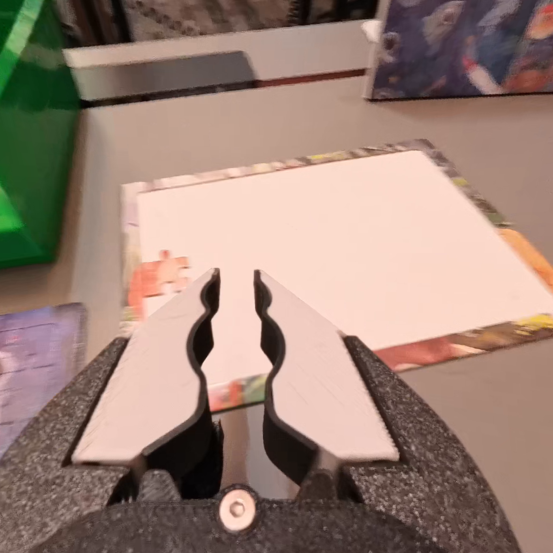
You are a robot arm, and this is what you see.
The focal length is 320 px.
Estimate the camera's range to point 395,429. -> 69mm
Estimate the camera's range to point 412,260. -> 249mm
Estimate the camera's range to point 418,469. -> 62mm
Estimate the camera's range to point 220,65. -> 442mm
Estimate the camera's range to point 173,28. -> 2395mm
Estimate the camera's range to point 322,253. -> 248mm
